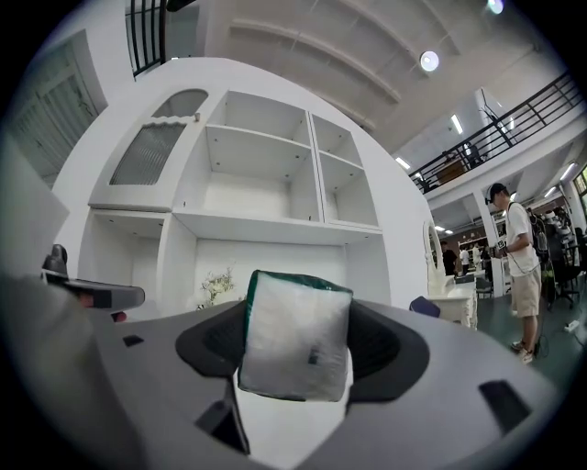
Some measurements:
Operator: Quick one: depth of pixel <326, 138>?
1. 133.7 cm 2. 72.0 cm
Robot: 2. 72.0 cm
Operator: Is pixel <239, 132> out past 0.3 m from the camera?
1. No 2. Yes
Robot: 2. Yes
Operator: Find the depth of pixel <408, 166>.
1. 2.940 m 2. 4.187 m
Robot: 2. 4.187 m
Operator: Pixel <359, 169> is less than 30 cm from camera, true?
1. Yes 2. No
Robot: 2. No
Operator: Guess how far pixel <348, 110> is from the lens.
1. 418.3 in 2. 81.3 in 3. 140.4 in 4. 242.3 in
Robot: 3. 140.4 in
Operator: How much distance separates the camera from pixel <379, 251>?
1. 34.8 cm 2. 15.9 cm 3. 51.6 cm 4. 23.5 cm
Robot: 3. 51.6 cm
